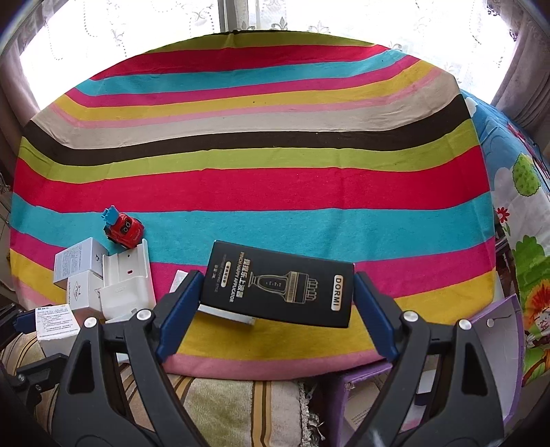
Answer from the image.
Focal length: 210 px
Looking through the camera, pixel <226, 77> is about 41.3 cm away.
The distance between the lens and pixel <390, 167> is 27.5 cm.
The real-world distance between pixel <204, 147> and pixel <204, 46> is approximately 33.5 cm.
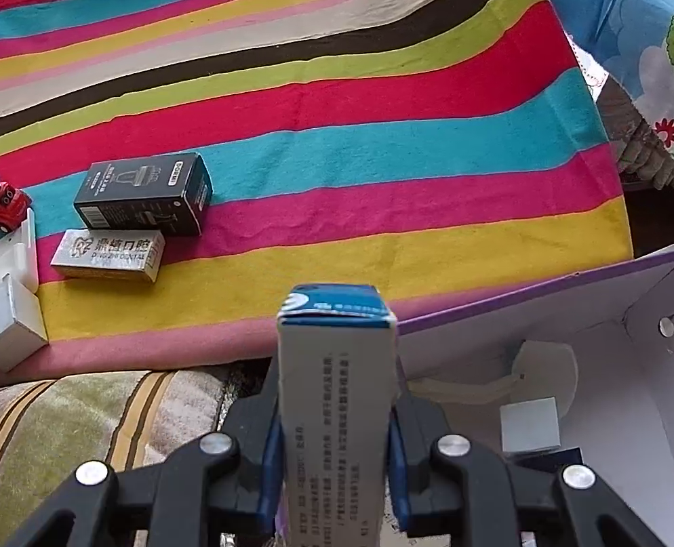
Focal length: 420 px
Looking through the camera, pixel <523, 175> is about 27.5 cm away.
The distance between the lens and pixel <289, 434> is 8.7 cm.
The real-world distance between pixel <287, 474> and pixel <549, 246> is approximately 22.3 cm.
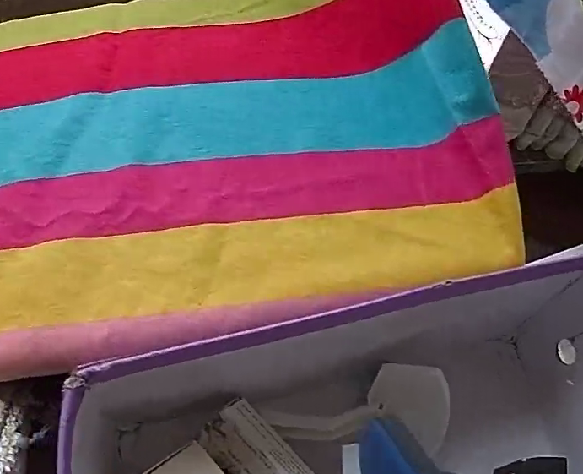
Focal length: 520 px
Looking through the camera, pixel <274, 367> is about 25.1 cm away.
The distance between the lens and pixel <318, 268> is 24.9 cm.
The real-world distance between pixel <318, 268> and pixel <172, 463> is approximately 11.9 cm.
